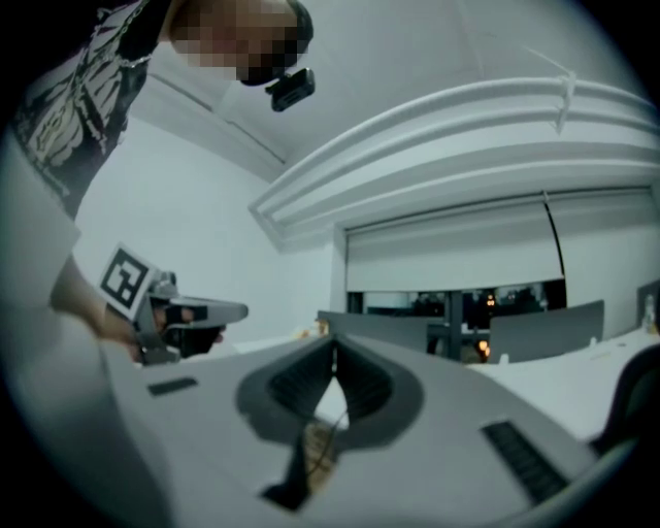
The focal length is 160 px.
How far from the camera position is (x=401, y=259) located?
1195 mm

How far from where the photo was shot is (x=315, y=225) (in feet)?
5.31

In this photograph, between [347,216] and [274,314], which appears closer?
[347,216]

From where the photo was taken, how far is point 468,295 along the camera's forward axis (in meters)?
0.86

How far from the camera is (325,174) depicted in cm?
112.4

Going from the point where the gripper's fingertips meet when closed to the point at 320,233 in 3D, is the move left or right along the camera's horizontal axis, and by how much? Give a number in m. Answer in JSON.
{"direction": "left", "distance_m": 0.128}

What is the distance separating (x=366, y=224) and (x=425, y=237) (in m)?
0.54

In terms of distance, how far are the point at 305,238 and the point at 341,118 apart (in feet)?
5.68

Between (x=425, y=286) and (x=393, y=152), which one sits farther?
(x=425, y=286)

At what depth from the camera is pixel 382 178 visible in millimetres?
1092

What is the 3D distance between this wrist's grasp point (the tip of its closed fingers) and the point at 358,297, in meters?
1.45

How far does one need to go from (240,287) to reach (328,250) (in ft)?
3.18

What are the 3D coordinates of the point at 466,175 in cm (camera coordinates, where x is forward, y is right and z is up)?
(79.7, 92.0, 59.1)

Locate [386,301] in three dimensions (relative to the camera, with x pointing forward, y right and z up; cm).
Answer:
(132.1, 46.8, -36.1)

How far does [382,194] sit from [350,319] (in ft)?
3.39

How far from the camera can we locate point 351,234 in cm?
155.3

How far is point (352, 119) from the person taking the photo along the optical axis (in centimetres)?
163.7

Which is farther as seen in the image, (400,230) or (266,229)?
(266,229)

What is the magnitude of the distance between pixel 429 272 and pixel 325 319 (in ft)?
2.84

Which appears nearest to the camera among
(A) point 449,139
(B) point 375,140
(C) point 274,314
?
(A) point 449,139

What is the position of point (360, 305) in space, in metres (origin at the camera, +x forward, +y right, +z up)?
(1.503, 0.267, -0.445)

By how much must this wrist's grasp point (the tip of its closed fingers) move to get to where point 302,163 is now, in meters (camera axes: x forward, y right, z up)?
(0.908, -0.219, 0.768)

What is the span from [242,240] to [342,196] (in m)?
1.13

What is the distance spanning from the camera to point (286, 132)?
191.8 centimetres

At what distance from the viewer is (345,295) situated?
4.789ft

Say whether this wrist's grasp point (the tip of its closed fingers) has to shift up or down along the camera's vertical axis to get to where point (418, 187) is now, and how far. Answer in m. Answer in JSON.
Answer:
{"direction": "up", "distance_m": 0.601}

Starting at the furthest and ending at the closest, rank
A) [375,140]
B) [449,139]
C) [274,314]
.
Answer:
[274,314], [375,140], [449,139]
